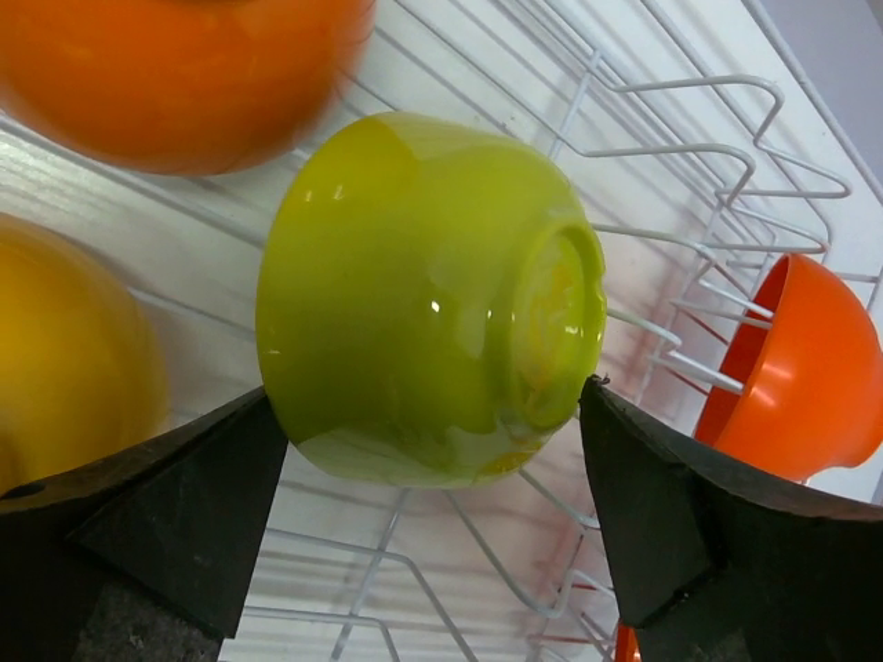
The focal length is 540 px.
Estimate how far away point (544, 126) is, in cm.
24.3
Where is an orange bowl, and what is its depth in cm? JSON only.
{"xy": [805, 417], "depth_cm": 20.5}
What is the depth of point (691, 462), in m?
0.090
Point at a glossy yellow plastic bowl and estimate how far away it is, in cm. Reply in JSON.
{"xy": [433, 304], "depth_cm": 10.8}
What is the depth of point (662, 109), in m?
0.276
